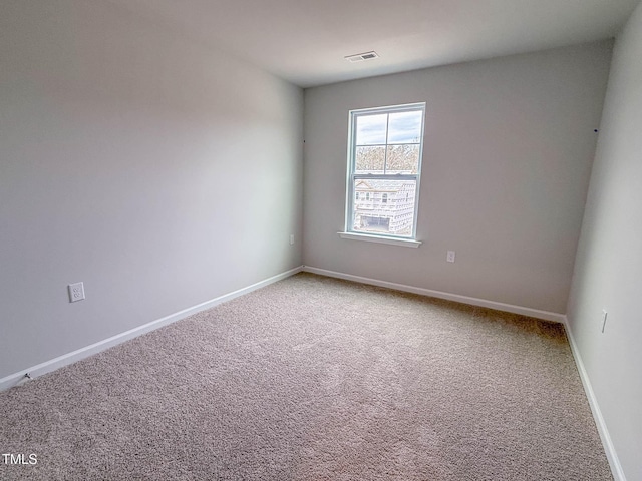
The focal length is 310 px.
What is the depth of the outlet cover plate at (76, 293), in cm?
203.3
